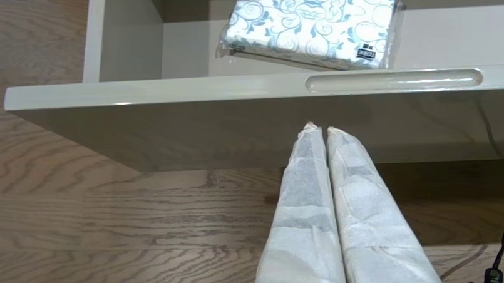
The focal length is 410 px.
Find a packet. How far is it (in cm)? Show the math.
Location: (313, 20)
Endpoints: (231, 11), (391, 39)
Apparent size = sqrt((391 - 231)**2 + (39 - 11)**2) = 162 px
Physical size ~ 19.8 cm
Depth = focal length * physical size / apparent size = 410 * 19.8 / 162 = 50.1 cm
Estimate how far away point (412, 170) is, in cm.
87.4
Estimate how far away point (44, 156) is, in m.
0.929
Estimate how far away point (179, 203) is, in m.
0.889
